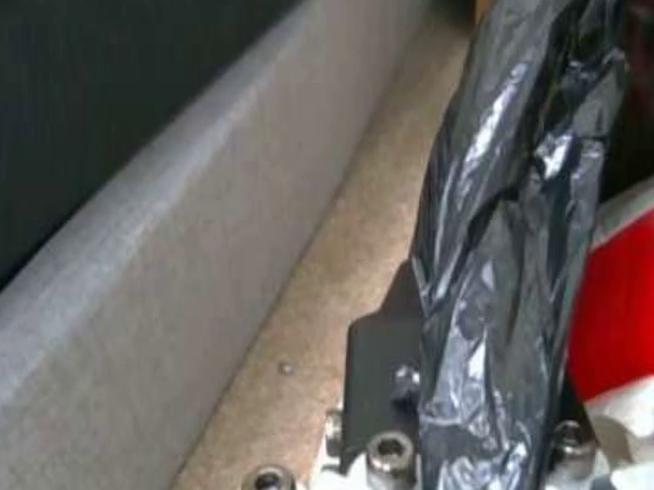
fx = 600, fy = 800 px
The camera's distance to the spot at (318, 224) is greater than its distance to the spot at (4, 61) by 292 millimetres.
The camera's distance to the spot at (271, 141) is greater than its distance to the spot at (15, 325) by 152 millimetres.
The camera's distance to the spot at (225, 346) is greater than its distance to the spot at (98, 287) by 130 millimetres.
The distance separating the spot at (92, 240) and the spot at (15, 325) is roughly 54 millimetres.
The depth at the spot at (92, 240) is 347 millimetres.
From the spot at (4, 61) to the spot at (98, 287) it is 98 millimetres.
